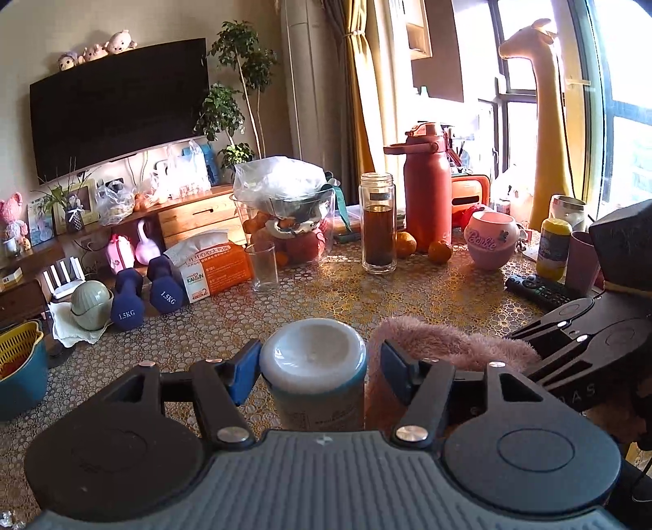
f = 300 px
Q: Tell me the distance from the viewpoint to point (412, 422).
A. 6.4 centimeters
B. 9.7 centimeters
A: A
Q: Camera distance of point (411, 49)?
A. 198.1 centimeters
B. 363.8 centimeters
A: A
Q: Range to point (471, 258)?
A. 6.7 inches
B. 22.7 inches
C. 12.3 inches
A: B
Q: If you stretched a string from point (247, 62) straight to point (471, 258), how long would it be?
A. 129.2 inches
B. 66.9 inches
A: B
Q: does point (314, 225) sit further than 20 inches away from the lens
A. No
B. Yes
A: B
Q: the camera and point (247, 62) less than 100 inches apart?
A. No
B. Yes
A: B
